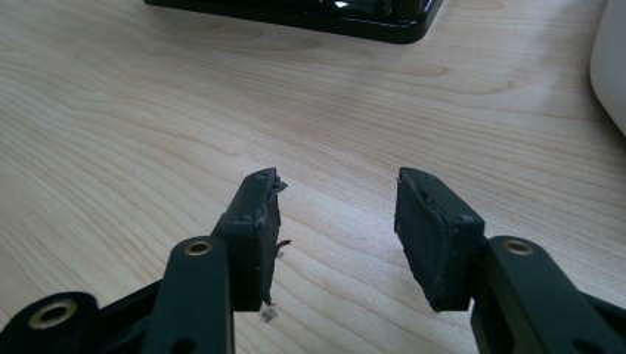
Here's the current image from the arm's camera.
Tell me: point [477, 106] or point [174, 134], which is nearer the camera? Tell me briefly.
Point [477, 106], I think.

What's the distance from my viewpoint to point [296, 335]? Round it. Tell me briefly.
Its depth is about 13 cm.

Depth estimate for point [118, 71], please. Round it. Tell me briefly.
Somewhere near 26 cm.

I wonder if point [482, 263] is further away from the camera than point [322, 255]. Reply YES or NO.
NO

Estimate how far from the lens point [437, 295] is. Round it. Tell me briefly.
8 cm, roughly.

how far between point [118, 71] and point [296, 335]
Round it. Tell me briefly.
Approximately 25 cm.

